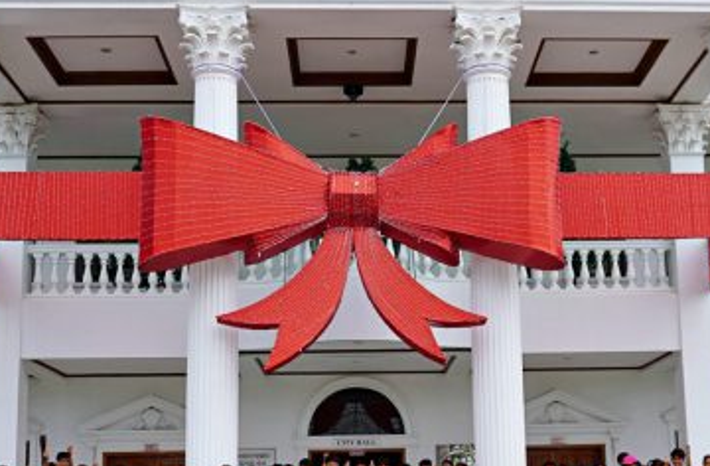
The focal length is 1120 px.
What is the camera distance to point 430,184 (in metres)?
14.3

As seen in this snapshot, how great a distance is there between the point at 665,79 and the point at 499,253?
5.65 meters

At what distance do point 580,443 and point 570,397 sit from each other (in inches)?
32.7

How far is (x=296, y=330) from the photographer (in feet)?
45.4

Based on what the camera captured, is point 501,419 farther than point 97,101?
No

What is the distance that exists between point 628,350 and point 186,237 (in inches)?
280

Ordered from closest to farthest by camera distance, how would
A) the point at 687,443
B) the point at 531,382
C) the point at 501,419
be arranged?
1. the point at 501,419
2. the point at 687,443
3. the point at 531,382

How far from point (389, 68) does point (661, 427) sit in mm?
7974

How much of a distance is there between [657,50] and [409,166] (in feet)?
16.1

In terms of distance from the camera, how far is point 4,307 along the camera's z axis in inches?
665

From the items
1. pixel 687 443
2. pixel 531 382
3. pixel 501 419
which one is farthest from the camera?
pixel 531 382

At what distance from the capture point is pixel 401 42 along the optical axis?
55.6 ft

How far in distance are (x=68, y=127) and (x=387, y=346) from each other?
23.3 ft

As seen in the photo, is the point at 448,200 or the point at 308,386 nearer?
the point at 448,200

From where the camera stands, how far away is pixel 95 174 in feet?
50.0

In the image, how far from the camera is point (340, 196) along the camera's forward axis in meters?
14.6

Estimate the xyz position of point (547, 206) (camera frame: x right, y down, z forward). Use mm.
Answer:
(2406, -328, 13906)

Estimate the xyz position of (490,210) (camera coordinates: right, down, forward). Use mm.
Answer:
(1689, -276, 13914)

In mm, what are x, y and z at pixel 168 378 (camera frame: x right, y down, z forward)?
(-3194, 2507, 19338)

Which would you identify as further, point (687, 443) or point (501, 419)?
point (687, 443)

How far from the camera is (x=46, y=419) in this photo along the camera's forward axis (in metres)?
19.3

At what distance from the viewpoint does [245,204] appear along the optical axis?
1410 centimetres

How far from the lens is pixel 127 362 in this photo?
1825 cm
